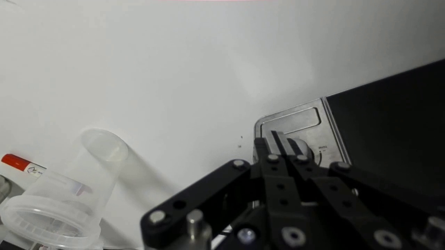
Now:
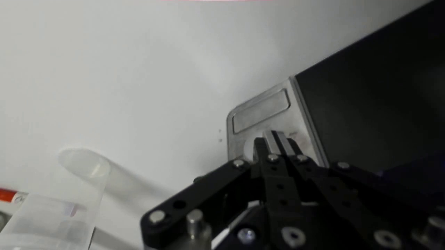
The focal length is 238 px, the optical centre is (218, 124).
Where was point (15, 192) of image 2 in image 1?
[29, 162]
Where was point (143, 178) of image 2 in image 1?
[155, 171]
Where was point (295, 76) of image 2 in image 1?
[326, 98]
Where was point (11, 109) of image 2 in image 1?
[53, 82]
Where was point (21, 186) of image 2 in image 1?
[36, 158]
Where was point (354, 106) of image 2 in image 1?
[385, 132]
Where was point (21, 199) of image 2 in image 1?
[34, 170]
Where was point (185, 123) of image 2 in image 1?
[211, 124]
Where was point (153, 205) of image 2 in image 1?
[157, 199]
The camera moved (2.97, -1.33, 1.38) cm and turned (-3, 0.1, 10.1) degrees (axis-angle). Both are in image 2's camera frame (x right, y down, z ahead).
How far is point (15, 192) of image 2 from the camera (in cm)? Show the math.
In image 1: (29, 162)
Lens distortion: small
Corrected for the turn = (29, 162) rotated by (3, -0.1, -10.1) degrees = (39, 182)
Parallax in x = 39 − 15 = 24 px
Pixels from centre = 39 − 218 = -179 px
Depth = (focal length × move right − pixels from centre × move ahead) ÷ parallax = (238 × 2.97 − (-179) × 1.38) ÷ 24 = (706.86 − (-247.02)) ÷ 24 = 953.88 ÷ 24 = 39.7 cm
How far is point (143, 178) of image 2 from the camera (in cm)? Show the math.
In image 1: (155, 171)
Lens distortion: small
Corrected for the turn = (155, 171) rotated by (3, -0.1, -10.1) degrees = (163, 168)
Parallax in x = 163 − 143 = 20 px
Pixels from centre = 163 − 218 = -55 px
Depth = (focal length × move right − pixels from centre × move ahead) ÷ parallax = (238 × 2.97 − (-55) × 1.38) ÷ 20 = (706.86 − (-75.9)) ÷ 20 = 782.76 ÷ 20 = 39.1 cm
